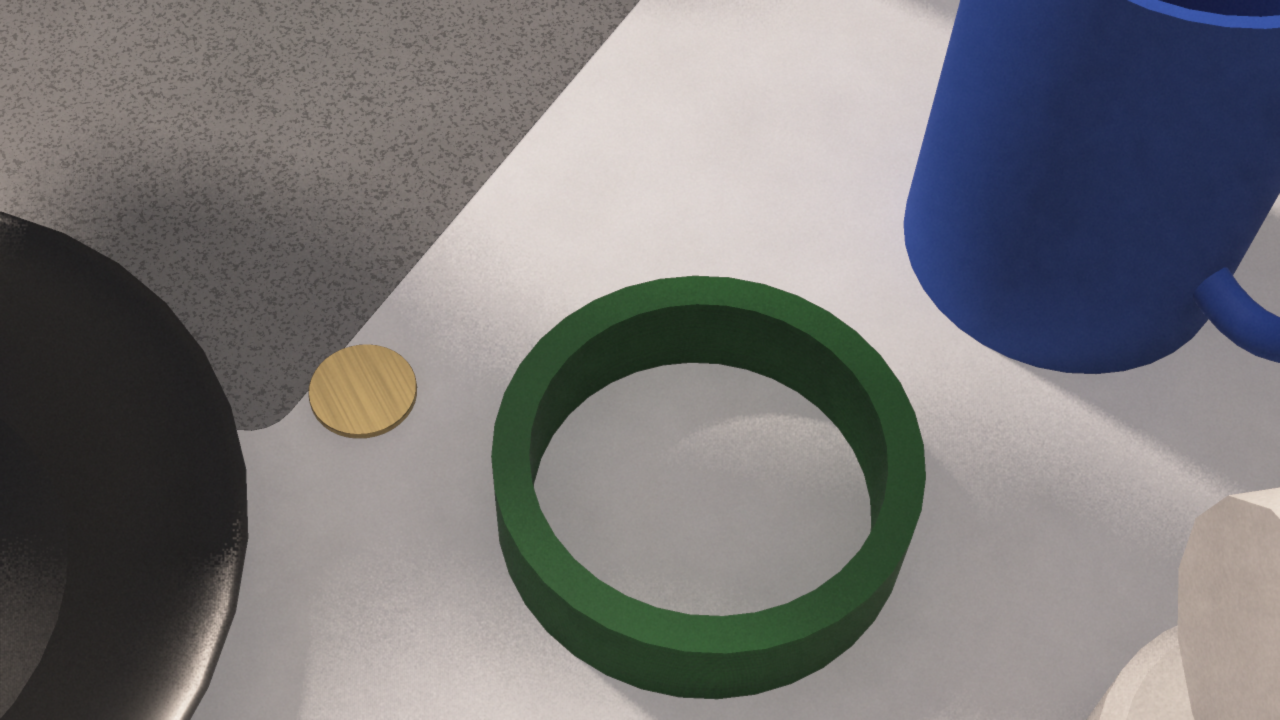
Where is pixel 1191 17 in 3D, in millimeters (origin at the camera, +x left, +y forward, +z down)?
(-99, 290, -62)

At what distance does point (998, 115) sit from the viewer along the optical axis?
0.336 m

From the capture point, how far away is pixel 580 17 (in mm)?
444

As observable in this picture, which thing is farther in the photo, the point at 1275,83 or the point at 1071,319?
the point at 1071,319

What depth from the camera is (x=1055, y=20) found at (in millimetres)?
307

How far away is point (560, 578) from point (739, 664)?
4.0 centimetres

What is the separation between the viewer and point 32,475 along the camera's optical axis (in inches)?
14.00

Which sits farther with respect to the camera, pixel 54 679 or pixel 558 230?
pixel 558 230

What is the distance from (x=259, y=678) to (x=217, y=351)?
0.084 metres

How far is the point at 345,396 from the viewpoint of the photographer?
1.219 feet

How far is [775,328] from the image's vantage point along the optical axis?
1.195ft

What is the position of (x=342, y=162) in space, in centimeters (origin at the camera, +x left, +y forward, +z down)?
(7.6, 41.3, -5.1)

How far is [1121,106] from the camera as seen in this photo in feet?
1.021

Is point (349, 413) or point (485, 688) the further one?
point (349, 413)

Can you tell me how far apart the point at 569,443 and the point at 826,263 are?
0.082 meters

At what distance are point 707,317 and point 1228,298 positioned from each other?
11.6 cm

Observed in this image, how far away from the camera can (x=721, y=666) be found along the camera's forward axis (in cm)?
32.2
